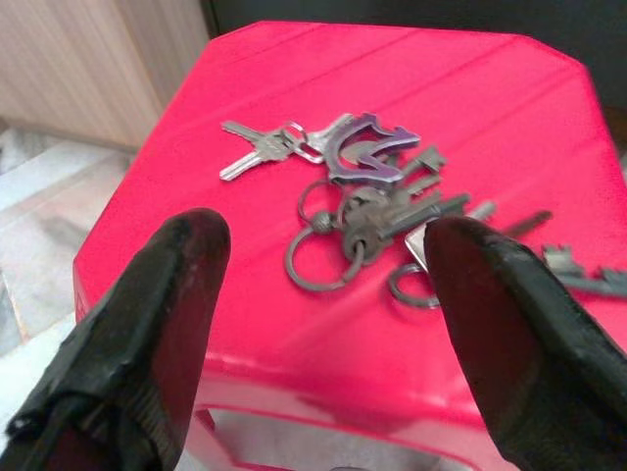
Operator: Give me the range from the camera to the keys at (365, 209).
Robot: Estimated at 17.3 centimeters.
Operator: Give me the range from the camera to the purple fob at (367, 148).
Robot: Estimated at 20.3 centimeters.
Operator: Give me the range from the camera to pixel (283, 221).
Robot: Estimated at 18.6 centimeters.
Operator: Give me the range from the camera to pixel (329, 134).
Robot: Estimated at 21.5 centimeters.
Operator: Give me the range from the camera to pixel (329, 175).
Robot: Estimated at 19.0 centimeters.
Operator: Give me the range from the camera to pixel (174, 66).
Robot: Estimated at 63.0 centimeters.
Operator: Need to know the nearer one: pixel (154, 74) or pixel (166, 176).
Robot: Pixel (166, 176) is the nearer one.
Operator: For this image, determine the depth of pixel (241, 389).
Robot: I'd say 15.4 centimeters.
